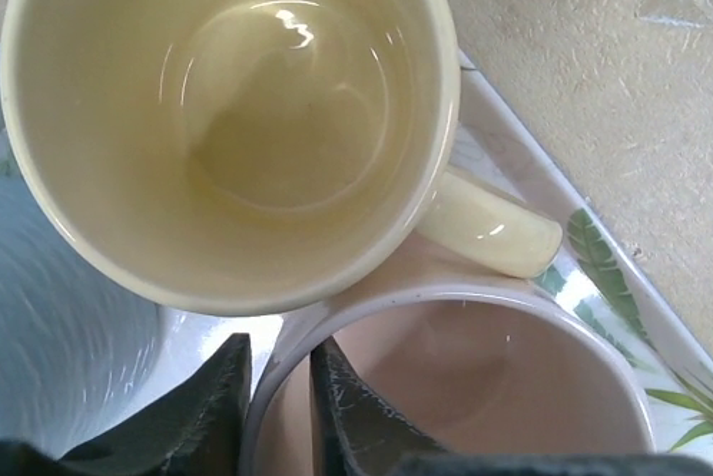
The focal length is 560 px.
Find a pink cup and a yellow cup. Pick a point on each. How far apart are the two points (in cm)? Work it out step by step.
Pink cup: at (491, 390), depth ~ 18.2 cm
Yellow cup: at (234, 89), depth ~ 17.7 cm
Difference in the image plane ~ 12.8 cm
Depth difference = 18.2 - 17.7 = 0.5 cm
Total distance = sqrt(difference in the image plane**2 + depth difference**2) = sqrt(12.8**2 + 0.5**2) = 12.8 cm
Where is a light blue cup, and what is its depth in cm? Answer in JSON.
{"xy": [5, 304], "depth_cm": 13.4}
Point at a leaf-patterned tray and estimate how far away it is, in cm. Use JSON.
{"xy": [620, 261], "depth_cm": 17.6}
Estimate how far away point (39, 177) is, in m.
0.101
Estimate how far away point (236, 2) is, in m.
0.159
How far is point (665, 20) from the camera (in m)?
0.175
